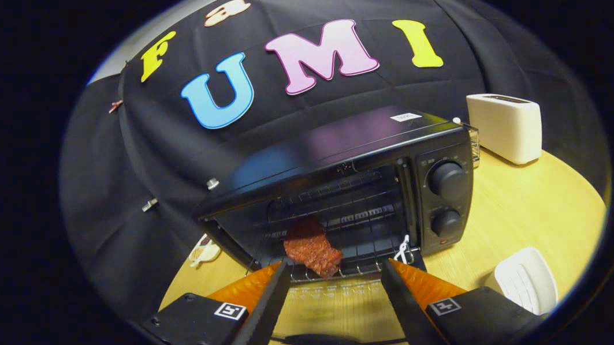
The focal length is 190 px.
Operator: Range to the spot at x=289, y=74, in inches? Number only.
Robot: 23.3
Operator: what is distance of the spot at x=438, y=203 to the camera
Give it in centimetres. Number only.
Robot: 14.9
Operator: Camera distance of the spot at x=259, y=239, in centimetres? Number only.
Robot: 29.1
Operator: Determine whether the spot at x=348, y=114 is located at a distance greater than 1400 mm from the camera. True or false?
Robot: False
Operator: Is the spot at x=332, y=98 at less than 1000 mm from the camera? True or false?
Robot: True
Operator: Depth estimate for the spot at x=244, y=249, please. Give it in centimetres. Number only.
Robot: 24.8
